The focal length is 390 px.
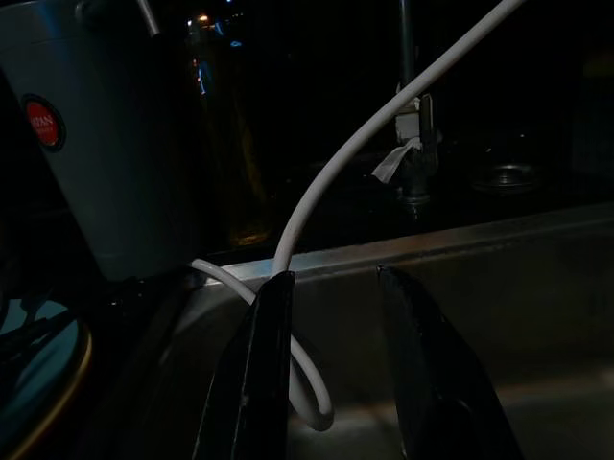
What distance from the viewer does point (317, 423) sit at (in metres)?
0.250

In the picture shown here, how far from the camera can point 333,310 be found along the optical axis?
41.3 centimetres

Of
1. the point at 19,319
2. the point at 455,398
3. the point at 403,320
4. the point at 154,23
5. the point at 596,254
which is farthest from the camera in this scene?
the point at 596,254

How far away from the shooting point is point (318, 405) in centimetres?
26.9

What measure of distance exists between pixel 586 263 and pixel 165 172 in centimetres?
43.5

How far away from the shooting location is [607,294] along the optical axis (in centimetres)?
40.7

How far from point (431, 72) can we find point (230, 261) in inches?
10.59

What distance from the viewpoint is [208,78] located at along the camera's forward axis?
36.9 centimetres

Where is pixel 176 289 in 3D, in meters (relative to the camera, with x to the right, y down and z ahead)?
(-0.132, 0.070, 0.397)

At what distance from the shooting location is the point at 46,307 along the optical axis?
0.986ft

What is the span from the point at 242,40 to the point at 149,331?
0.965 ft

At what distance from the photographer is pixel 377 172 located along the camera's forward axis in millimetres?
410

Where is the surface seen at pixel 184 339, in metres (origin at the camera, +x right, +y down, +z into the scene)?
(-0.110, 0.109, 0.355)

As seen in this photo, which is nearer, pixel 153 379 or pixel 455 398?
pixel 455 398

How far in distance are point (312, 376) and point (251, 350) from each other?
0.224m

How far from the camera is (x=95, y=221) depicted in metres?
0.367

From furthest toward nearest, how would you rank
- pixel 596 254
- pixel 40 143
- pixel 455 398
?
1. pixel 596 254
2. pixel 40 143
3. pixel 455 398

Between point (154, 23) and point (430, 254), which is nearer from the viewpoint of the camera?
point (154, 23)

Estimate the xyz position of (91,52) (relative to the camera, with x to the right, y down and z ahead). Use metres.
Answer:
(-0.170, -0.135, 0.309)

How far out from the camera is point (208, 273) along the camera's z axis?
1.342 ft

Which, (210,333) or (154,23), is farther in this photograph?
(210,333)

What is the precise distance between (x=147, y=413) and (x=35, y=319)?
110mm

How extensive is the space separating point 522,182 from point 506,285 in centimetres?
11.9
